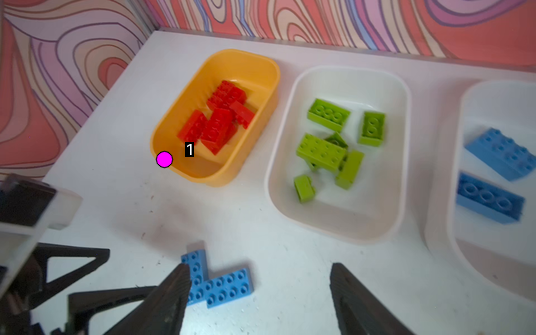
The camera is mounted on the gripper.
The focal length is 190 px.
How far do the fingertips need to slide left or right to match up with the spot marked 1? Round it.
left: 6 inches
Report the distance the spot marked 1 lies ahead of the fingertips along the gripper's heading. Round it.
9 inches
